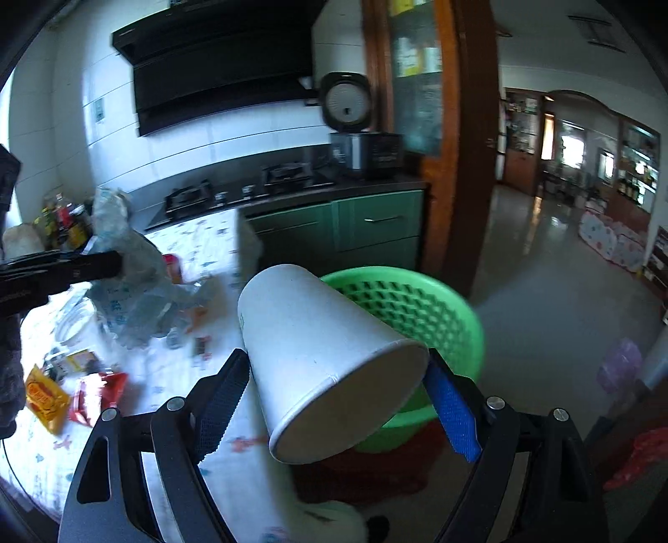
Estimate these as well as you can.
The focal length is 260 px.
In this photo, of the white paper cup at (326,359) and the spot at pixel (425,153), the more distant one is the spot at pixel (425,153).
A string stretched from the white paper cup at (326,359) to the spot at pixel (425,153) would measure 123 cm.
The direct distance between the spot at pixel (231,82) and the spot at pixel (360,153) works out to 71 cm.
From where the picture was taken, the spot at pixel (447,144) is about 81 cm away.
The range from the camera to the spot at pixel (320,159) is 126 cm.
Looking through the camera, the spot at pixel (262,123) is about 107 cm away.
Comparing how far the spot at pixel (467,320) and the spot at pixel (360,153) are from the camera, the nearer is the spot at pixel (467,320).
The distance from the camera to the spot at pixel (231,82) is 83 cm.
